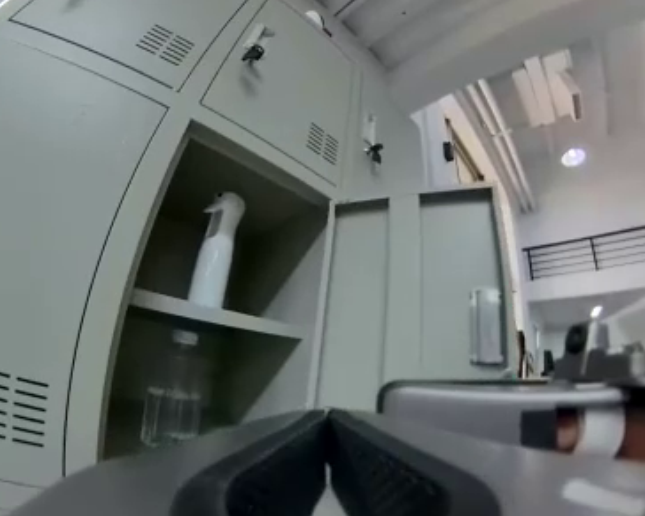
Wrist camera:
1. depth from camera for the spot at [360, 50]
Maybe 71.5 centimeters.
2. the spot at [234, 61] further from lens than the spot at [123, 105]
Yes
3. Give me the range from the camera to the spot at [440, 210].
The spot at [440, 210] sits about 37.0 centimeters away.
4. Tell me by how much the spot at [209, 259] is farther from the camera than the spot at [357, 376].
6.2 centimeters more distance.
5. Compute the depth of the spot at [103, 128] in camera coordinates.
The camera is 22.5 centimeters from the spot at [103, 128].
